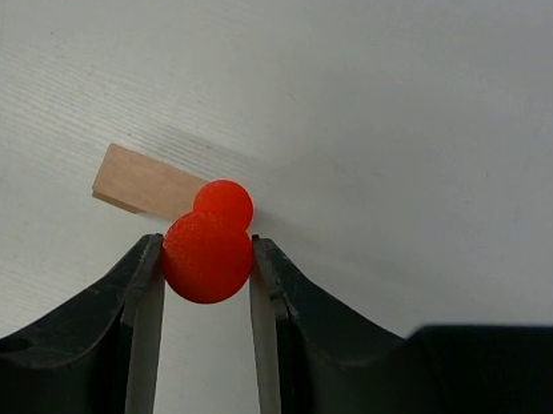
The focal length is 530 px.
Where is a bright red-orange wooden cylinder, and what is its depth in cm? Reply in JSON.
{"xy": [224, 200], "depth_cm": 20.5}
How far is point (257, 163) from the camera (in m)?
0.318
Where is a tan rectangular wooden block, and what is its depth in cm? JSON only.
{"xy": [141, 180], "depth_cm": 25.6}
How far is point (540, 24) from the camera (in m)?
0.320
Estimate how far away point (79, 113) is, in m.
0.321
